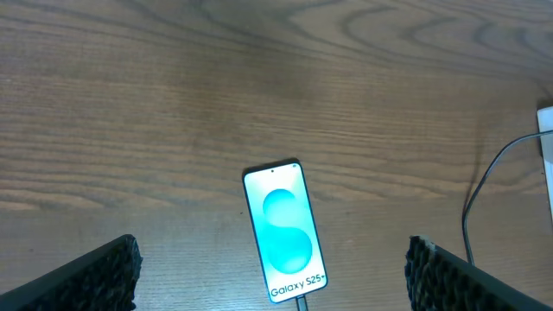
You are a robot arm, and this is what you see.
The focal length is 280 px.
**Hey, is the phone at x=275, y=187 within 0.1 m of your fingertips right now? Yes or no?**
no

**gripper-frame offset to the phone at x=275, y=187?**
0.004 m left, then 0.111 m down, then 0.217 m forward

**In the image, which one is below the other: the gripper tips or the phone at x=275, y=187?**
the gripper tips

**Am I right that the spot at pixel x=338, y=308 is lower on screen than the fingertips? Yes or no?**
yes

